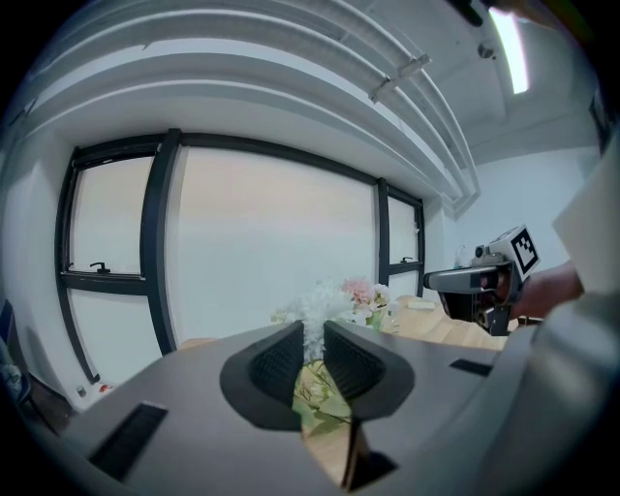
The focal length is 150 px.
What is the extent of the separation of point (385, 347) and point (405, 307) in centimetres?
91.7

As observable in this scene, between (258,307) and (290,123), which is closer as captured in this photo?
(290,123)

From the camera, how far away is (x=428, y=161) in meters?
1.109

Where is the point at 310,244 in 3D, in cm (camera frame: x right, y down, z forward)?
(-0.1, -3.3, 101.2)

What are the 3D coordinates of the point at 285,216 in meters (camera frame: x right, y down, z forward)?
(-0.165, -0.215, 0.933)

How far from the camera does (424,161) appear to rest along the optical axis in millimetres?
1120

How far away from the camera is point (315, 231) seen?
1.028 meters

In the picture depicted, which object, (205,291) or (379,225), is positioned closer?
(205,291)

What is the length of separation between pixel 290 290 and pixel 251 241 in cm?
40.3

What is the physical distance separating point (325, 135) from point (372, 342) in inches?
39.27

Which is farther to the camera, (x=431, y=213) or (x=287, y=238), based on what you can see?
(x=431, y=213)

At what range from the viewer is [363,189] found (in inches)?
48.96

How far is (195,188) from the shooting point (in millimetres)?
686

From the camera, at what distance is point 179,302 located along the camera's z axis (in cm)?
65.3

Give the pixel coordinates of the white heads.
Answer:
(315, 305)

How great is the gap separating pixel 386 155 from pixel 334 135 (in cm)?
42.9

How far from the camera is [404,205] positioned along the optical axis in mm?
1506

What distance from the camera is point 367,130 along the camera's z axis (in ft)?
2.757
